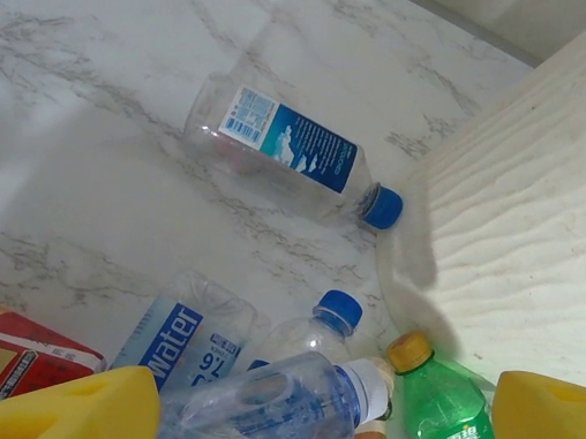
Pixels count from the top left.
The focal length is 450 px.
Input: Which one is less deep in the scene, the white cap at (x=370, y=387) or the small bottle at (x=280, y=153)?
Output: The white cap
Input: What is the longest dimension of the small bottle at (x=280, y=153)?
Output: 16.4 cm
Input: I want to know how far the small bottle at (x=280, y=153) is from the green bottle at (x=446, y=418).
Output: 20.9 cm
